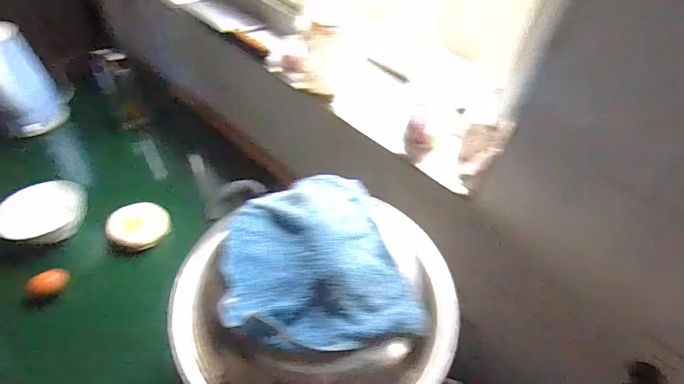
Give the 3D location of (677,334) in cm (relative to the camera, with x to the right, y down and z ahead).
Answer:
(69.4, 29.6, 82.7)

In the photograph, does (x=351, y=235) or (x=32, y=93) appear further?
(x=32, y=93)

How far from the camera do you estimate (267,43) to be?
85.2cm

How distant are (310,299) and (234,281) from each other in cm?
8.4

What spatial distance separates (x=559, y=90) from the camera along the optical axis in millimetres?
883

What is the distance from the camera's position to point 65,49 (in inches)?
53.23

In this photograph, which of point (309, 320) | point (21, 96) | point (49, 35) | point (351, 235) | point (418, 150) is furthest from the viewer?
point (49, 35)

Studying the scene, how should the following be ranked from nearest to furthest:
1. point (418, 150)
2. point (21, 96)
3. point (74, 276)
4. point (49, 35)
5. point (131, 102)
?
point (418, 150) → point (74, 276) → point (21, 96) → point (131, 102) → point (49, 35)

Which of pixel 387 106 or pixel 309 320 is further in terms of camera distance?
pixel 387 106

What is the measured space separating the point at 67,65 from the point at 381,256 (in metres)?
1.40

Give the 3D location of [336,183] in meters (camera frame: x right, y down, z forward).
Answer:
(-0.007, -0.012, 0.539)

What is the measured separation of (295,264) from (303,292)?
0.113 feet

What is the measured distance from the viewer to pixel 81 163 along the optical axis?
1215mm

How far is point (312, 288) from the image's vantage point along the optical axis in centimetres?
40.3

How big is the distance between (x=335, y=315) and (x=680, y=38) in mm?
825

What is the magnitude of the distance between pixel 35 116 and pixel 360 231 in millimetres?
1046

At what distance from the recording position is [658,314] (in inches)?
33.88

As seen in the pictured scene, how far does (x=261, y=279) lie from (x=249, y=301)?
27 mm

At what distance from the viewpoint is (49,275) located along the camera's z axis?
2.535ft

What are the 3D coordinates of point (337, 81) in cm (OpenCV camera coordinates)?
(-0.9, -21.6, 77.7)

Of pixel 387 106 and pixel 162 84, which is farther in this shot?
pixel 162 84

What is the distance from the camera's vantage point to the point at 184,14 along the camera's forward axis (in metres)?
0.96

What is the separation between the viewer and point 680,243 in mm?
834
